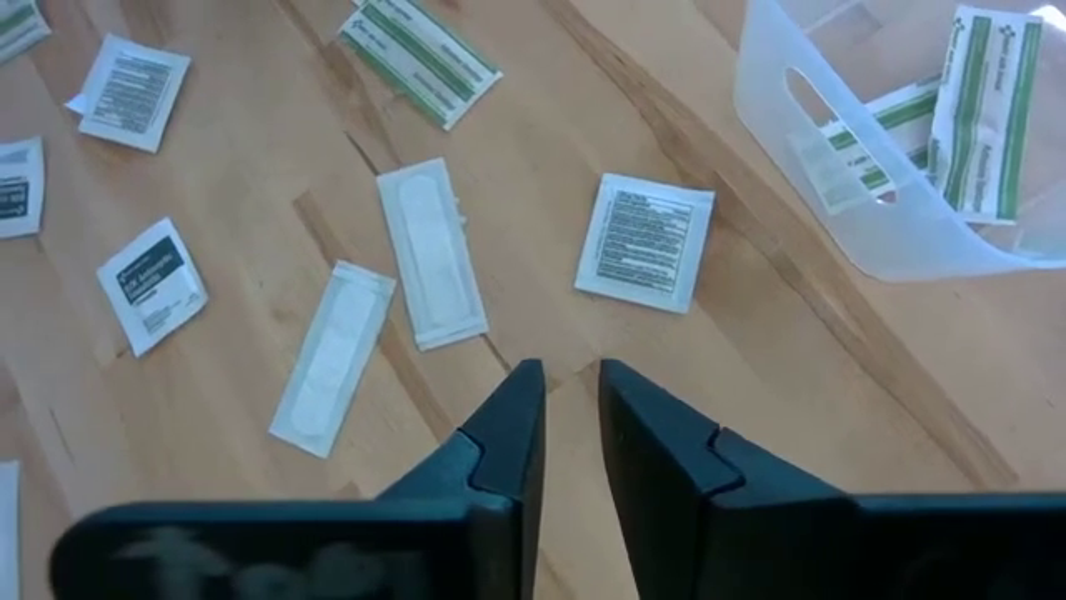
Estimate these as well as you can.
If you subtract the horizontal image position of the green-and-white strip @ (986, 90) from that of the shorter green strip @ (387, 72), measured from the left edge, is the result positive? no
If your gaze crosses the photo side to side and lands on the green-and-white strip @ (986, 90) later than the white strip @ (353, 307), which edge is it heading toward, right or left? right
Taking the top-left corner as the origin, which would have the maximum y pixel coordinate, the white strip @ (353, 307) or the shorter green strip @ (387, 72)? the white strip
